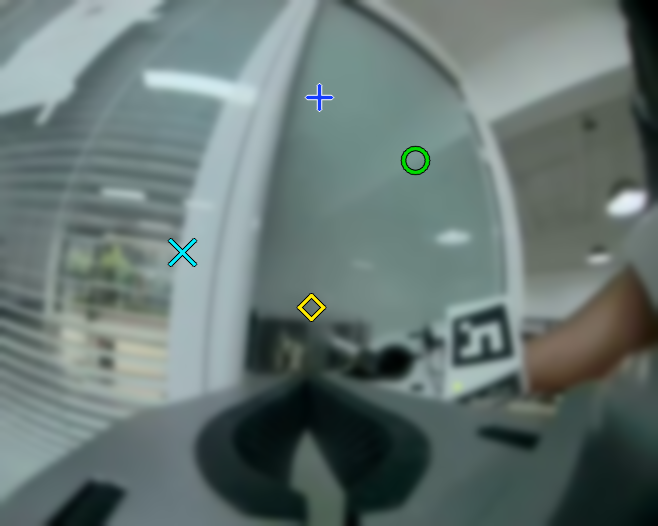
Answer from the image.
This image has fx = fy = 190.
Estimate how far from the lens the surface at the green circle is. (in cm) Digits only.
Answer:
40.8
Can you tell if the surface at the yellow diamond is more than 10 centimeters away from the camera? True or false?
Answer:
true
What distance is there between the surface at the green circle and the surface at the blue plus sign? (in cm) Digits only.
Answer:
24.9
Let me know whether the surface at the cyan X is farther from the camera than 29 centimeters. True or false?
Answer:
false
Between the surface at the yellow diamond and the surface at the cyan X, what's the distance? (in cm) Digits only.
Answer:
16.2
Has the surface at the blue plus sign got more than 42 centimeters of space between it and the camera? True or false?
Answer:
false
